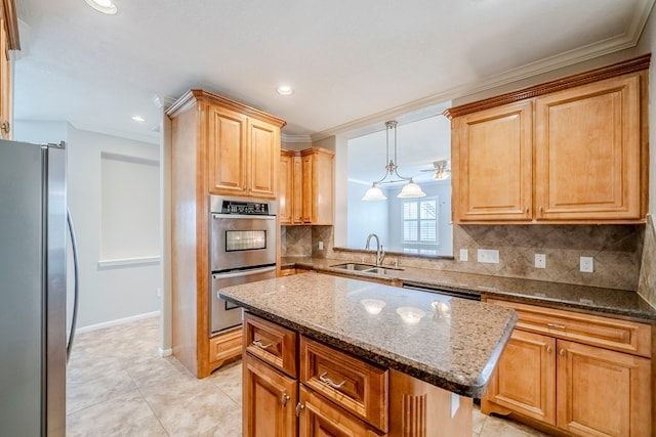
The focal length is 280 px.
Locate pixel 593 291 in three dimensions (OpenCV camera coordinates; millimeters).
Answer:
(1862, 509, 1947)

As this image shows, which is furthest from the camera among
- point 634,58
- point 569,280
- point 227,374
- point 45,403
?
point 227,374

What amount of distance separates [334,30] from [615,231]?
247cm

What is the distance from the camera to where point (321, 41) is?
2.00 m

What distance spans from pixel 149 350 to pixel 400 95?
12.6ft

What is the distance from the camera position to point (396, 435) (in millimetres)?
871

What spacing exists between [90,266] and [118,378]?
1.81 meters

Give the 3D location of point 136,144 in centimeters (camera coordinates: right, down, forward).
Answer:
(-279, -108, 405)

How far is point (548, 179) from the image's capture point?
202 centimetres

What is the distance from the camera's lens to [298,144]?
4.27m

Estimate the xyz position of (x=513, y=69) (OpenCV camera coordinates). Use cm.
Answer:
(156, -126, 234)

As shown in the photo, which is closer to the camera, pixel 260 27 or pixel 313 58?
pixel 260 27

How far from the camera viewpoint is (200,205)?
247cm

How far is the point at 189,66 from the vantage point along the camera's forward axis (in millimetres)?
2301

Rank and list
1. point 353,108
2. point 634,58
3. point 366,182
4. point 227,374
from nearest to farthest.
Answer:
1. point 634,58
2. point 227,374
3. point 353,108
4. point 366,182

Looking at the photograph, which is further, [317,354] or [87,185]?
[87,185]

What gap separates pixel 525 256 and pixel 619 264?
56cm

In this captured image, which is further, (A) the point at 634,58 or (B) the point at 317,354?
(A) the point at 634,58

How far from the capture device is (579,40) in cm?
199

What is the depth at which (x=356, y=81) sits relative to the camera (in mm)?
2572

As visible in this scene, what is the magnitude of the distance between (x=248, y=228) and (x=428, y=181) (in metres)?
6.94

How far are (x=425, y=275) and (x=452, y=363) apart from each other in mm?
1911

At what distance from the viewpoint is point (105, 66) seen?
2303 mm
